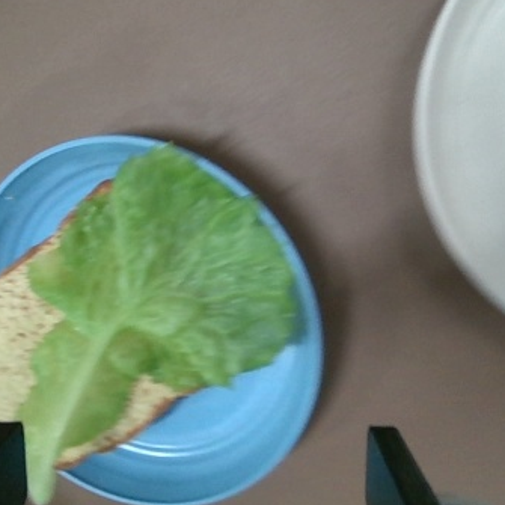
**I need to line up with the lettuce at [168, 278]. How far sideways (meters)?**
I'd say 0.020 meters left.

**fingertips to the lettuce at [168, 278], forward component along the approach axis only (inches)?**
That'd be 3.9 inches.

